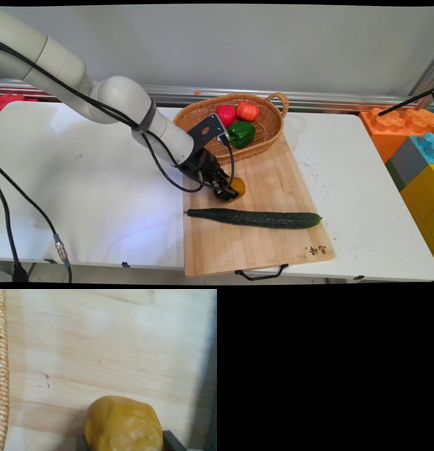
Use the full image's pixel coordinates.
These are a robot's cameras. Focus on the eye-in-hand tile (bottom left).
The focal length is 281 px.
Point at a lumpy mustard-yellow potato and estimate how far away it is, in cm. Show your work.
Location: (125, 443)
Opposite edges: (87, 446), (162, 440)
Size in the image = √((162 - 87)² + (446 - 440)²) = 75 px
True size ≈ 4.4 cm
Depth = focal length · true size / size in the image = 281 · 4.4 / 75 = 16.5 cm
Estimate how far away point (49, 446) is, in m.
0.23
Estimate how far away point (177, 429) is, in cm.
23.7
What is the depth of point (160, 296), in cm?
26.8
